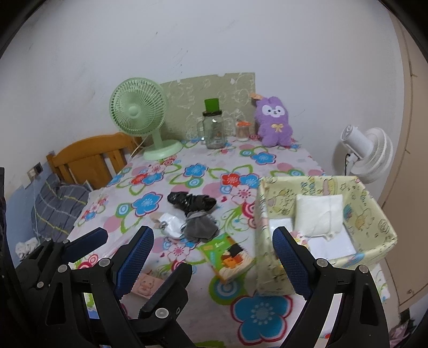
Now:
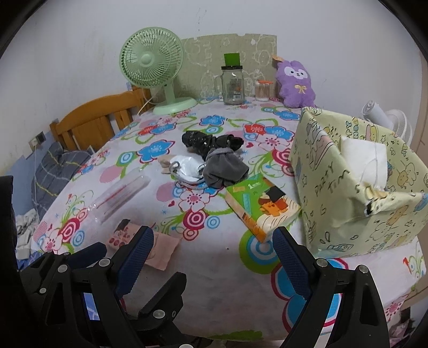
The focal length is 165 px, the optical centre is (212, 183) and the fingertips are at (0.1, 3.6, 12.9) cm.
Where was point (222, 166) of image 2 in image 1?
[197, 229]
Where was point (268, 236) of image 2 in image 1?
[227, 281]
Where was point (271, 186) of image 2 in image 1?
[233, 244]
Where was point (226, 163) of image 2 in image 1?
[200, 225]
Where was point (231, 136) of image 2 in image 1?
[207, 197]
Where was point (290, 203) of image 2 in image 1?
[245, 257]
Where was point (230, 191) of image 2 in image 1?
[202, 248]
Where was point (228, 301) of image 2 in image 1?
[201, 322]
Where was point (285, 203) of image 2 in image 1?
[241, 257]
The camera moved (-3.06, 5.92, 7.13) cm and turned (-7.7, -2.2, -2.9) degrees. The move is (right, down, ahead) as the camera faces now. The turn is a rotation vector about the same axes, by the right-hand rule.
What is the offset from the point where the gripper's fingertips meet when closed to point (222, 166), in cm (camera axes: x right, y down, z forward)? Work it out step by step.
In image 1: (197, 229)
Lens distortion: small
Without the rotation = (197, 229) rotated by (7.7, 2.2, 2.9) degrees = (202, 205)
Shift in y = 205 - 166 = 39 px
Pixels from centre = 205 - 183 = 22 px
Depth = (focal length * move down - pixels from centre * move ahead) / shift = (165 * 5.92 - 22 * 7.13) / 39 = (976.8 - 156.86) / 39 = 819.94 / 39 = 21.0 cm
Right of the camera = (x - centre x) * depth / focal length = (222 - 212) * 21.0 / 165 = 1.3 cm
Down from the camera = (y - centre y) * depth / focal length = (166 - 183) * 21.0 / 165 = -2.2 cm
Offset = (right, down, depth) - fingertips = (1.3, -2.2, 21.0) - (0.1, 3.6, 12.9) = (1.2, -5.8, 8.1) cm
Would the fingertips close on that exact spot? no
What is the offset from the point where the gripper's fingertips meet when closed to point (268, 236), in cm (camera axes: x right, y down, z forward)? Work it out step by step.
In image 1: (227, 281)
Lens distortion: too large to triangulate
Estimated depth ≈ 14.8 cm
Right of the camera ≈ 5.4 cm
Down from the camera ≈ 5.1 cm
Offset = (right, down, depth) - fingertips = (5.4, 5.1, 14.8) - (0.1, 3.6, 12.9) = (5.3, 1.5, 1.9) cm
Would the fingertips close on that exact spot? no
